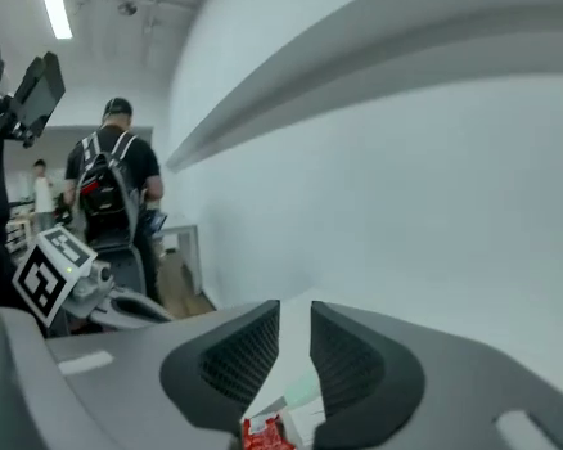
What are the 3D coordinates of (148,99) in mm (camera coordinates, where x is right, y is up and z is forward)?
(-2349, 2087, 2628)

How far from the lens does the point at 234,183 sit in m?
1.16

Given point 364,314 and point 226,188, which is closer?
point 364,314

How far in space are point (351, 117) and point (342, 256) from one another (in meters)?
0.43

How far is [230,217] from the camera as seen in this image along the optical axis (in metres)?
1.24

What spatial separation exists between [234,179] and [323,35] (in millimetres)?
912

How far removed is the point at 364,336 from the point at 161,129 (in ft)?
13.07

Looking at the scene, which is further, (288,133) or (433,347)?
(288,133)

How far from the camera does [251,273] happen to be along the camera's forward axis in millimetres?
1086

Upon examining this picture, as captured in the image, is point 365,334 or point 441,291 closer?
point 365,334

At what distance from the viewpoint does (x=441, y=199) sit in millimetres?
347

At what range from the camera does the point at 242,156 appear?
104.5 centimetres

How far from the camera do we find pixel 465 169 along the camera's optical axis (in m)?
0.29

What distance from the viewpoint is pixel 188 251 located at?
2.29 m

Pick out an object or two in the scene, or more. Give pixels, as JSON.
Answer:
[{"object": "red packet", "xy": [266, 444]}]

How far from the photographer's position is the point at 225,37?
0.84m

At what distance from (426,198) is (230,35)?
1.24 meters

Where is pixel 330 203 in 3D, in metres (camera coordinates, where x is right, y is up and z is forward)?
(0.157, 0.067, 0.600)
